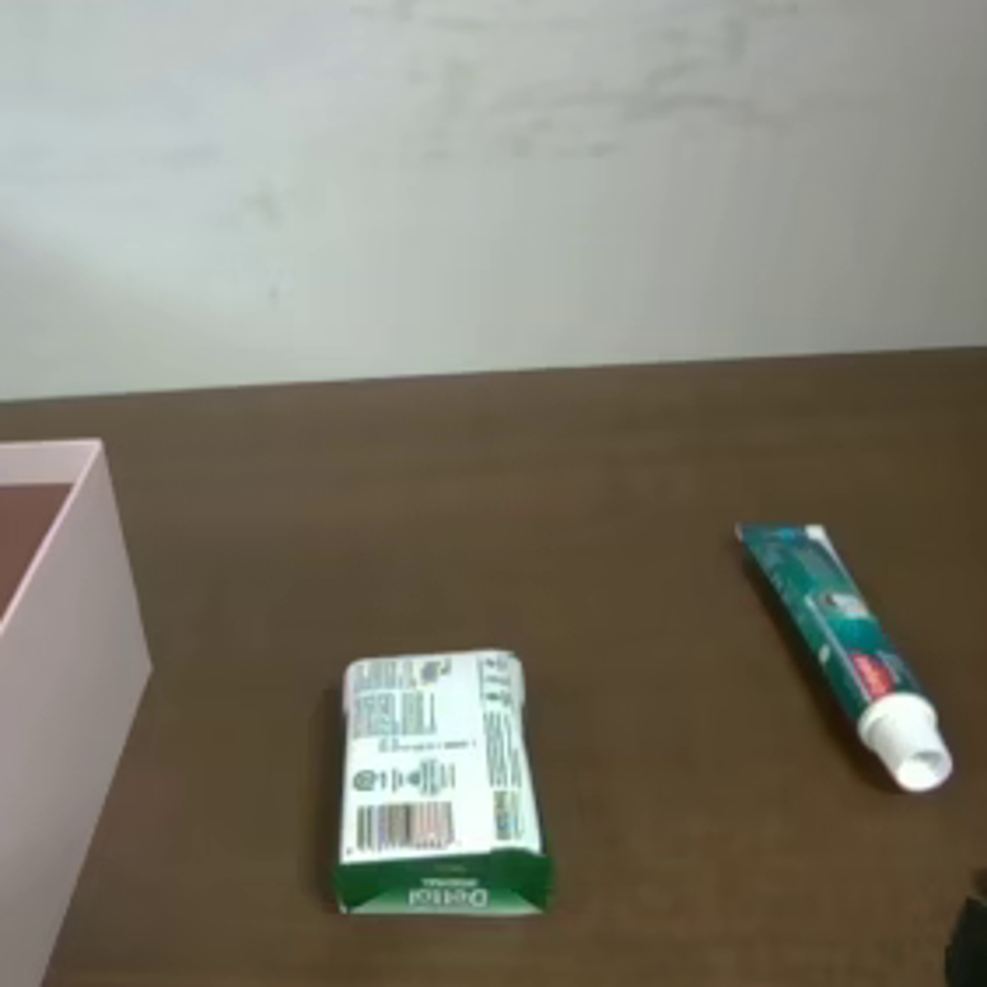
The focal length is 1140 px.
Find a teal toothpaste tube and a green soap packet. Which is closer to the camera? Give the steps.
Teal toothpaste tube: pixel (789, 547), depth ≈ 42.0 cm
Green soap packet: pixel (439, 855), depth ≈ 29.1 cm
Depths: 29.1 < 42.0
Closer to the camera: green soap packet
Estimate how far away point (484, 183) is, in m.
0.565
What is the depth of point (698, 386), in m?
0.578
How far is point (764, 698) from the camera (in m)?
0.372
